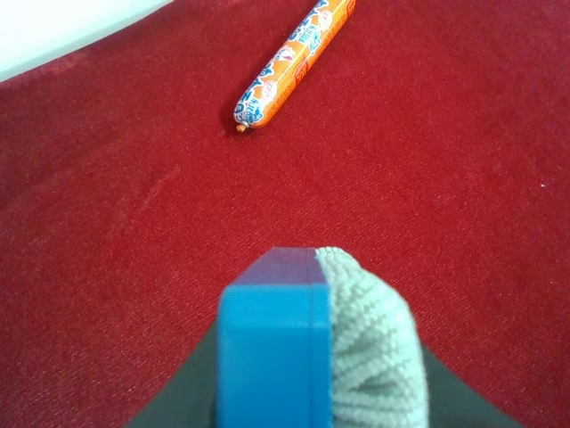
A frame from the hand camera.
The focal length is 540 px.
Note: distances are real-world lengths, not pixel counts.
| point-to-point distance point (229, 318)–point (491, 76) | 20in |
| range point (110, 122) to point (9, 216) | 4in |
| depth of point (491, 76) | 20in |
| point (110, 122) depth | 16in |
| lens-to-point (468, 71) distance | 20in |
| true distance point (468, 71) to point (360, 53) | 4in |
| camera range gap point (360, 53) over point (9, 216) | 5in |
